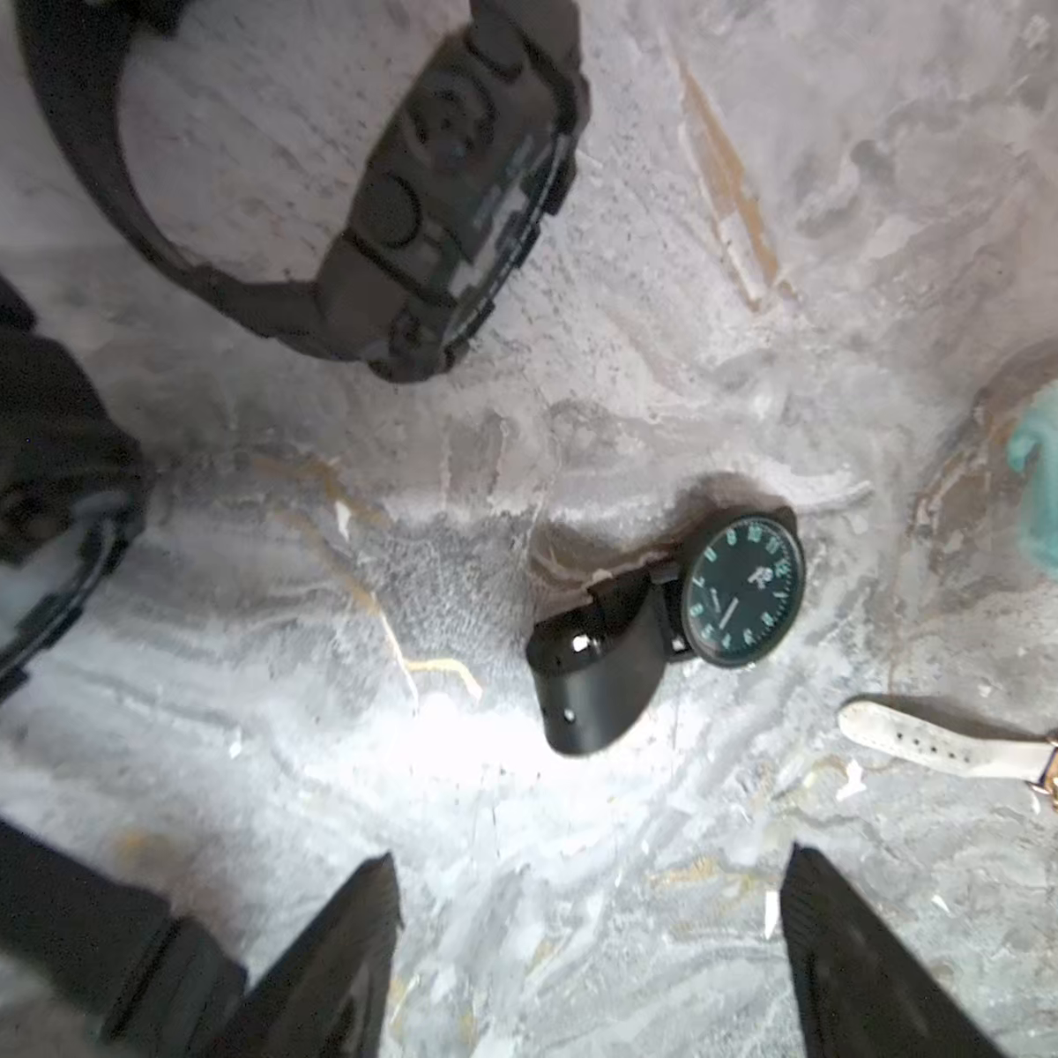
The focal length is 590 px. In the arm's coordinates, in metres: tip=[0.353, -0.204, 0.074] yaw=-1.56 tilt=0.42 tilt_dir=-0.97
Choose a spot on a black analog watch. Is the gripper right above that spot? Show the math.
Black analog watch: pixel (741, 592)
Where the gripper would land: (508, 699)
Gap right in the image ≈ 0.060 m
Gap up in the image ≈ 0.022 m
Image right, in the arm's axes = (cos(yaw), sin(yaw)) = (cos(-1.56), sin(-1.56)) = (0.011, -1.000)
Image up, in the arm's axes = (-sin(yaw), cos(yaw)) = (1.000, 0.011)
Move = gap right × image right + gap up × image up = 0.060 × (0.011, -1.000) + 0.022 × (1.000, 0.011) = (0.023, -0.060) m
Target = tip + move = (0.353, -0.204) + (0.023, -0.060) = (0.376, -0.264) m
Length of the move = √(0.023² + (-0.060)²) = 0.064 m
Lined up (within 0.02 m)? 0.064 ≥ 0.02, so no
